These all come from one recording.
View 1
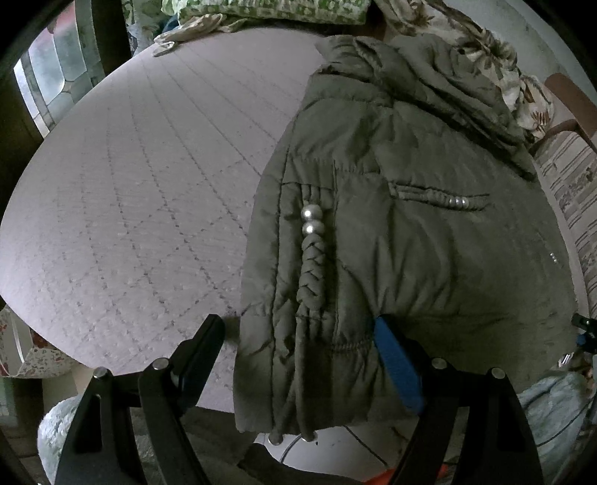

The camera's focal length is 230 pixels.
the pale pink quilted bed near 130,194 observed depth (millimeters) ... 136
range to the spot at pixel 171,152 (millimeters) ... 156
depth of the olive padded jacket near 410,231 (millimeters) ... 123
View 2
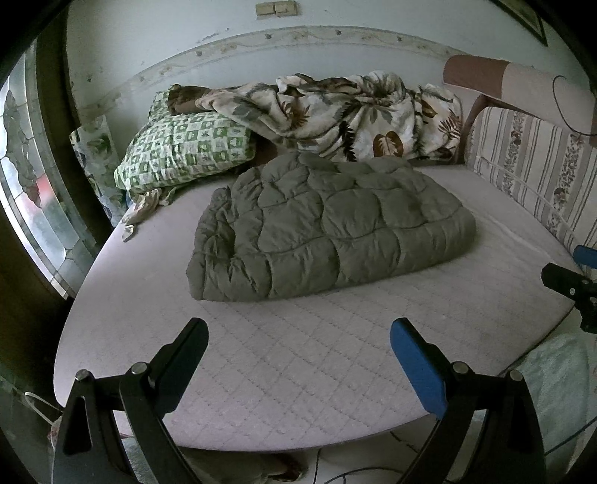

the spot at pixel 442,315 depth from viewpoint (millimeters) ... 295
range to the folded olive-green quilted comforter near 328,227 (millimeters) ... 323
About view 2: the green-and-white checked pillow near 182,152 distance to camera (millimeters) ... 587
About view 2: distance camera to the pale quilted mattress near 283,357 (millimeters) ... 284
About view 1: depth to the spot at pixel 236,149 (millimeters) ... 165
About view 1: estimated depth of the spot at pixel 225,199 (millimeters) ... 144
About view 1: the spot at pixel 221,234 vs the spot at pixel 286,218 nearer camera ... spot at pixel 286,218
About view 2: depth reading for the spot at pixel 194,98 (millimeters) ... 620
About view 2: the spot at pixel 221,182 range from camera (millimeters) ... 708
